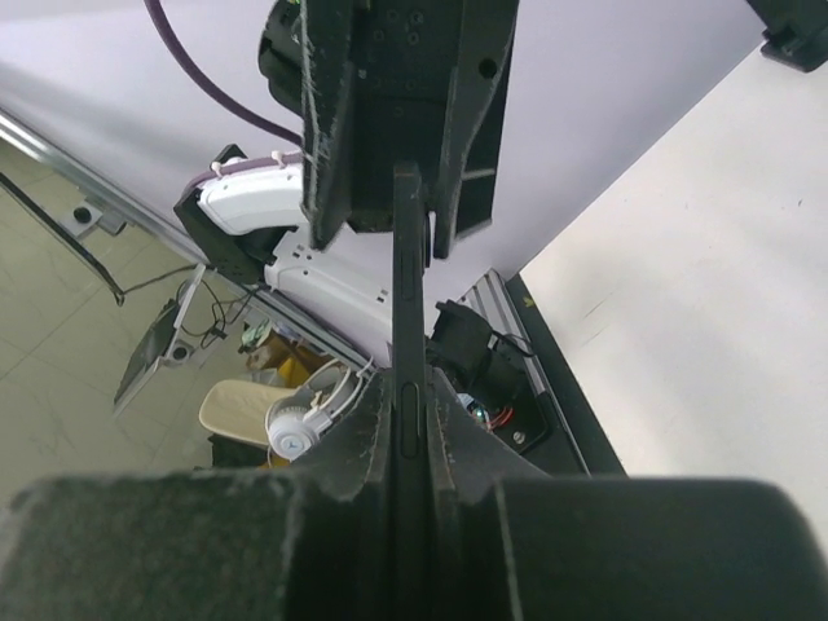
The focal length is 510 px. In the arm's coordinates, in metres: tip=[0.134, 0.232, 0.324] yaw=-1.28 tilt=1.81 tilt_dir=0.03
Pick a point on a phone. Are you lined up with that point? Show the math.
Phone: pixel (410, 259)
Spot straight below the gripper: below the image
Error right in the image ≈ 0.024 m
Error up in the image ≈ 0.008 m
Image right, in the arm's axes = (cos(yaw), sin(yaw)) = (cos(-1.28), sin(-1.28)) = (0.287, -0.958)
Image up, in the arm's axes = (-sin(yaw), cos(yaw)) = (0.958, 0.287)
Move = error right × image right + error up × image up = 0.024 × (0.287, -0.958) + 0.008 × (0.958, 0.287) = (0.015, -0.021) m
New position = tip + move = (0.134, 0.232) + (0.015, -0.021) = (0.149, 0.211) m
Distance to move = √(0.015² + (-0.021)²) = 0.026 m
Lined up (within 0.02 m)? 0.026 ≥ 0.02, so no
